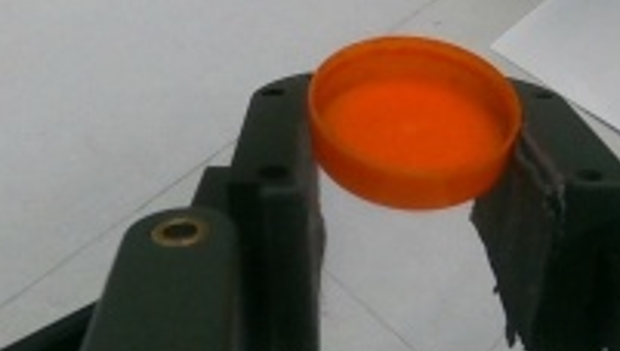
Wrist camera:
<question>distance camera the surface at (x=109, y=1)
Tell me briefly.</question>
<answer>The range from the camera to the surface at (x=109, y=1) is 9.1 in.</answer>
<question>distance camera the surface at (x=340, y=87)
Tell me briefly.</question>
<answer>The range from the camera to the surface at (x=340, y=87) is 4.0 in.</answer>
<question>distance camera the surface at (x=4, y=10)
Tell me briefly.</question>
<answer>The range from the camera to the surface at (x=4, y=10) is 8.9 in.</answer>
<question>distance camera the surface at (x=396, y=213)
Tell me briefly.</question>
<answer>The range from the camera to the surface at (x=396, y=213) is 7.2 in.</answer>
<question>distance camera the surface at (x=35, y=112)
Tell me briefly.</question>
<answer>The range from the camera to the surface at (x=35, y=112) is 8.0 in.</answer>
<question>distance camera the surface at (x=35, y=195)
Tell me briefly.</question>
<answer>The range from the camera to the surface at (x=35, y=195) is 7.3 in.</answer>
